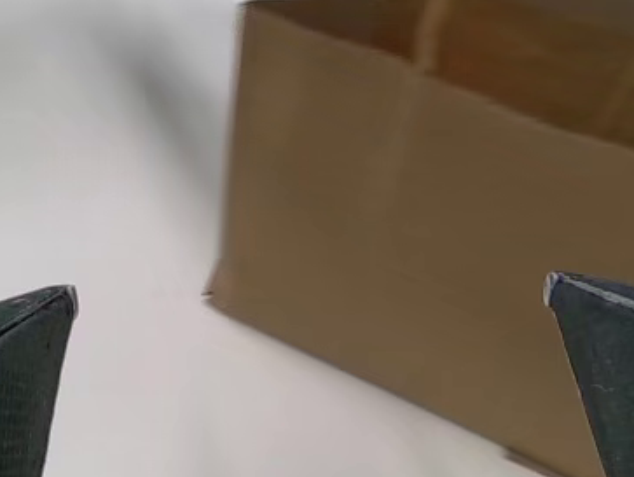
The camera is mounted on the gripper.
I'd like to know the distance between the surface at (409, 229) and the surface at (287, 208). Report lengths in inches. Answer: 1.6 in.
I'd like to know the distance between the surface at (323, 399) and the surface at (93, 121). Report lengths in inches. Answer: 7.3 in.
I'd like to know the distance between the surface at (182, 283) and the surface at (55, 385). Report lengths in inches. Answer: 7.8 in.
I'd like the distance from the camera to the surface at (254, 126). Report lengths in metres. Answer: 0.215 m.
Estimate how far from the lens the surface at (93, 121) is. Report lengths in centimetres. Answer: 34.5 cm.
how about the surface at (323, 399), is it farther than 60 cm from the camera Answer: No.
